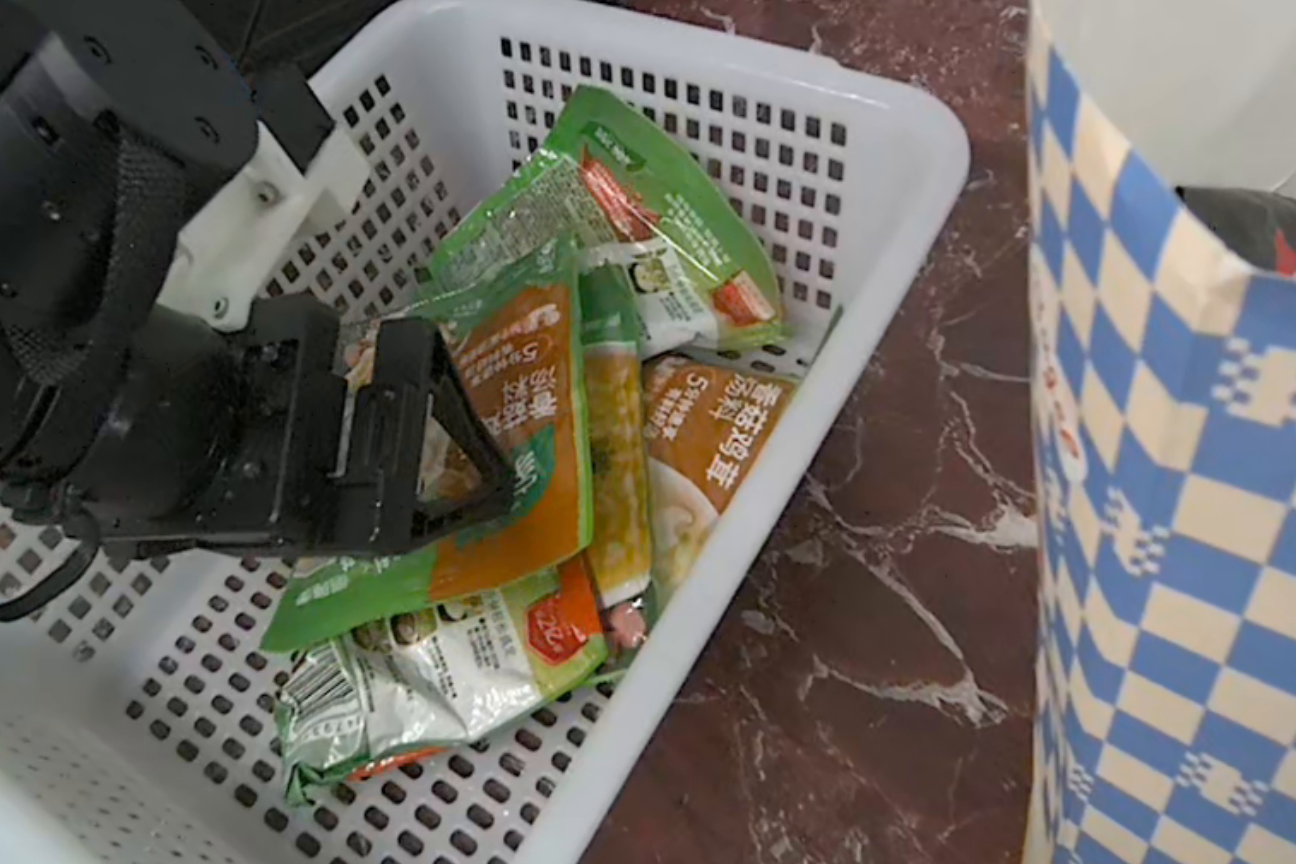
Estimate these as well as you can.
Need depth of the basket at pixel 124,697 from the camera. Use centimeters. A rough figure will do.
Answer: 45 cm.
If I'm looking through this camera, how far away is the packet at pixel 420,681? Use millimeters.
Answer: 401 mm.
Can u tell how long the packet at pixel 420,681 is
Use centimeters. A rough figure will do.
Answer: 12 cm.
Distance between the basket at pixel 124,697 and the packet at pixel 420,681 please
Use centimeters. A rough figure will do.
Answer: 13 cm.
